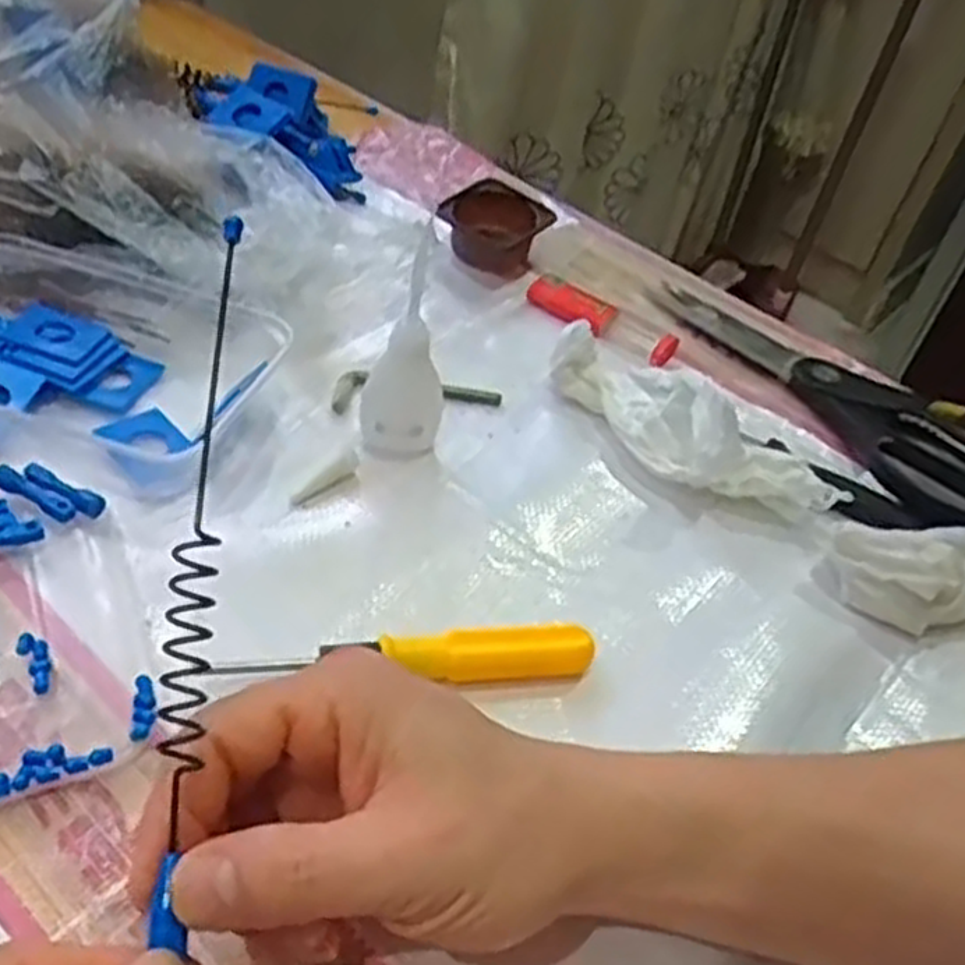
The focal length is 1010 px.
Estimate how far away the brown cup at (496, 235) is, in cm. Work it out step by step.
Edge pixels: (435, 211), (530, 265)
Physical span across the view ~ 6.1 cm
Apparent span = sqrt((530 - 435)**2 + (265 - 211)**2) = 109 px
Distance = focal length * physical span / apparent span = 1010 * 6.1 / 109 = 56.5 cm
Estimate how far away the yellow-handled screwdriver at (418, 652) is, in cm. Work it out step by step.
Edge pixels: (205, 674), (596, 649)
Physical span across the view ~ 14.2 cm
Apparent span = sqrt((596 - 205)**2 + (674 - 649)**2) = 392 px
Distance = focal length * physical span / apparent span = 1010 * 14.2 / 392 = 36.6 cm
